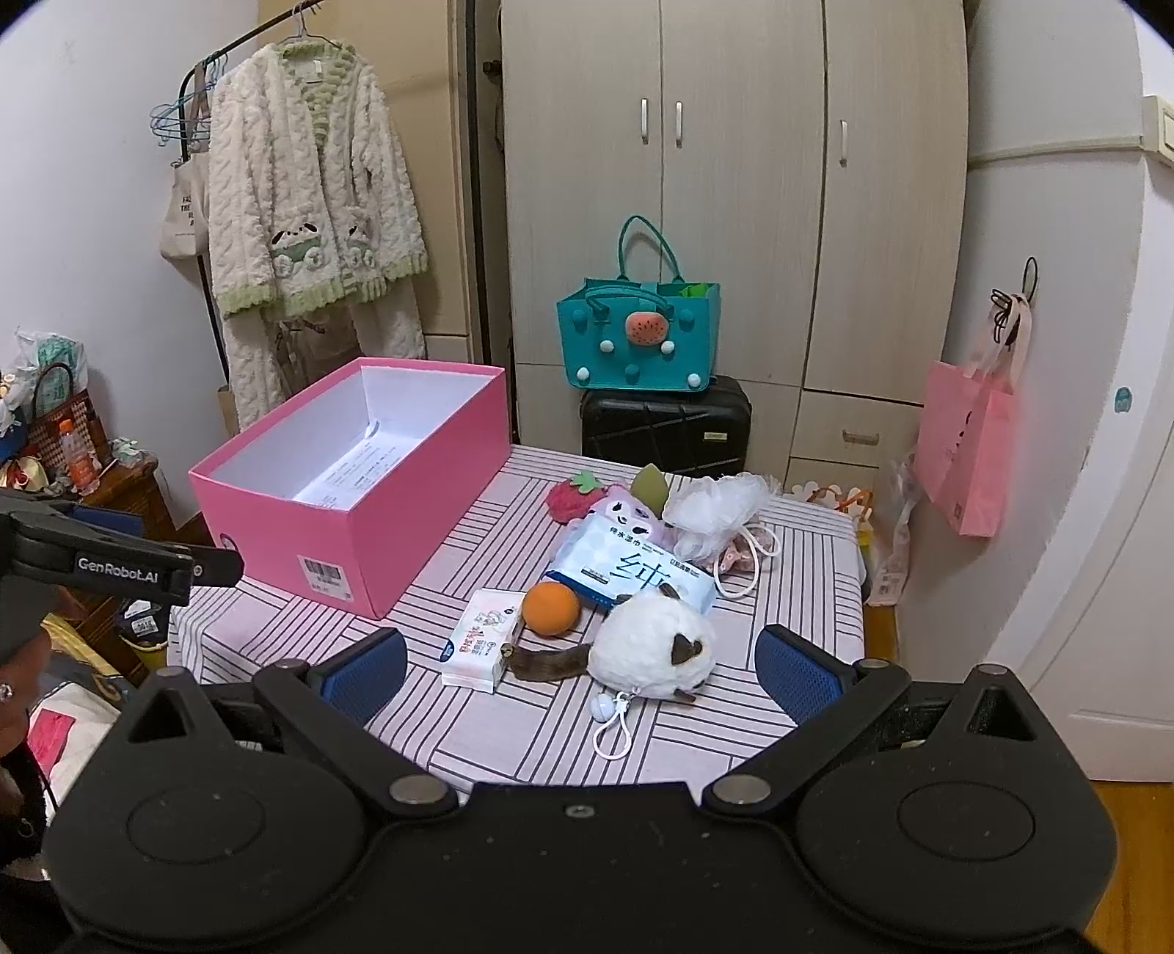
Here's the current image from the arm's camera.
> Which edge should a side-to-side scan start from, left or right, if the small tissue pack near column 480, row 638 is meant to come after the white pouf?
right
> If the white plush were picked up and set down right beside the red strawberry near column 572, row 495, would it have moved mostly away from the camera or toward the camera?
away from the camera
> Suppose the white pouf is centered in the frame; which way should the camera turn to center the small tissue pack near column 480, row 638 instead, left or right?
left
> If a flash went off at the camera, which object would its light reach first, the white plush or the red strawberry near column 572, row 495?
the white plush
